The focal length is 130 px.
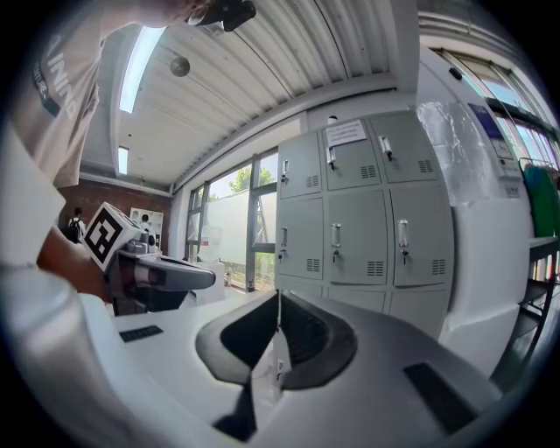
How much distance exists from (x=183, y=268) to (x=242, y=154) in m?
2.352

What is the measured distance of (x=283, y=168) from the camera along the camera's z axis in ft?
2.715

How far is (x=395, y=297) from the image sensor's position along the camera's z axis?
0.418 metres

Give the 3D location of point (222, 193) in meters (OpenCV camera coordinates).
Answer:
(-1.195, -0.610, 2.540)

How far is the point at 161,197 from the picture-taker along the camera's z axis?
3.253 m

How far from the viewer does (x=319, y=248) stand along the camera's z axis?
63.3 cm

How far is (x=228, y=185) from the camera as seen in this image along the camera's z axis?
2464mm

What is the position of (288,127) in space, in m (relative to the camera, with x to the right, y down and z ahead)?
(0.096, -1.275, 1.520)

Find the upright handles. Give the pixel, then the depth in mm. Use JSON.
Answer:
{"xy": [403, 235], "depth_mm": 436}

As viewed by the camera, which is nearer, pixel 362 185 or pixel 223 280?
pixel 362 185

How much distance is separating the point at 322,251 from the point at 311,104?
170.7cm

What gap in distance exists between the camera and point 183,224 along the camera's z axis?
10.167 ft

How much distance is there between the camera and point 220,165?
7.689ft

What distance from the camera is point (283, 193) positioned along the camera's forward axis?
0.795 metres

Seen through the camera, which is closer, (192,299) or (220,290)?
(220,290)

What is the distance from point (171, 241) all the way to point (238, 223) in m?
2.686

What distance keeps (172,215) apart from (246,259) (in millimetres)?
3274

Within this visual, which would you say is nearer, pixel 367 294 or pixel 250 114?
pixel 367 294
